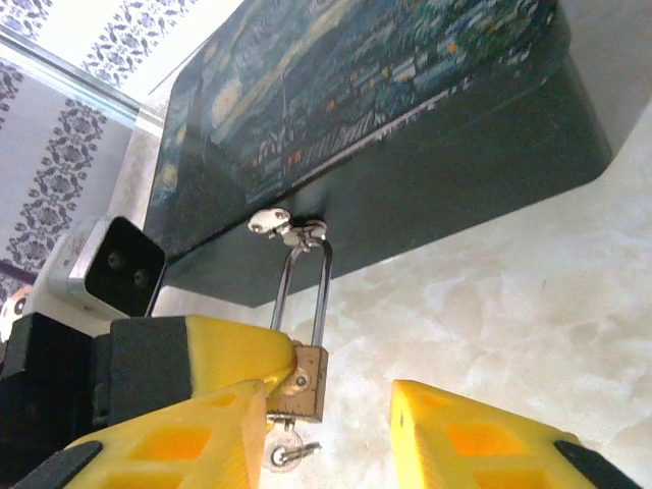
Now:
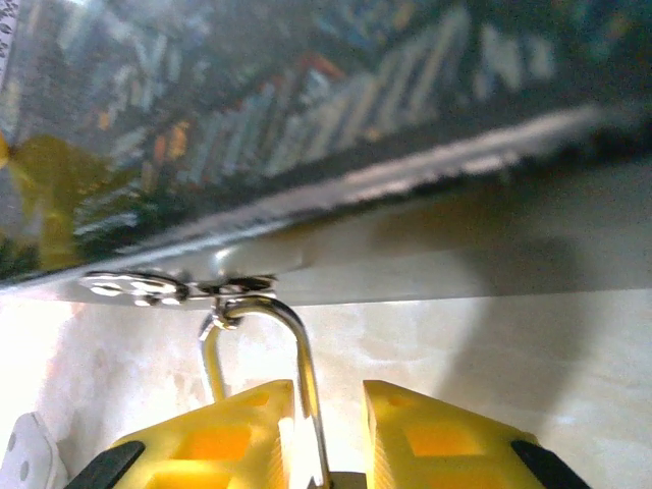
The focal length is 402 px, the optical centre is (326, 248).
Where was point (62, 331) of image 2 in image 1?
hidden
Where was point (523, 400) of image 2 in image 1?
[444, 277]
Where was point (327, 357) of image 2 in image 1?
[347, 293]
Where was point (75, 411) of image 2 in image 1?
hidden
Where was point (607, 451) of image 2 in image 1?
[479, 285]
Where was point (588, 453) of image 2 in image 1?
[472, 290]
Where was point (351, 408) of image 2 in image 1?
[362, 314]
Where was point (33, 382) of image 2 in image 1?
hidden
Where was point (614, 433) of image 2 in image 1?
[481, 276]
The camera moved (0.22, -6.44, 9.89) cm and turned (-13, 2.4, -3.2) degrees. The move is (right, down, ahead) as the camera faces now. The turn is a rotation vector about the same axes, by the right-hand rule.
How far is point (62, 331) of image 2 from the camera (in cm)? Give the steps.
Match in image 1: hidden, so can't triangulate
Depth: about 30.2 cm
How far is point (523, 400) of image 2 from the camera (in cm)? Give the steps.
Match in image 1: (444, 277)
Lens distortion: small
Without the rotation = (444, 277) rotated by (13, -2.4, 3.2) degrees = (427, 192)
Shift in y = 192 - 400 = -208 px
Pixels from centre = 192 - 248 = -56 px
Depth = (focal length * move down - pixels from centre * move ahead) / shift = (402 * (-6.44) - (-56) * 9.89) / (-208) = (-2588.88 - (-553.84)) / (-208) = -2035.04 / (-208) = 9.8 cm
